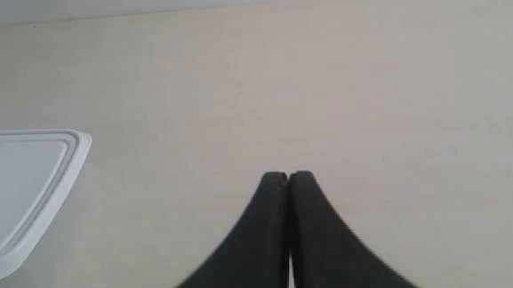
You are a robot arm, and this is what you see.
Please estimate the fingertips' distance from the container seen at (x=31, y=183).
27.1 centimeters
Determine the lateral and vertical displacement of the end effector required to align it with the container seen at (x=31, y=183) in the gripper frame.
left by 18.0 centimeters; down by 10.6 centimeters
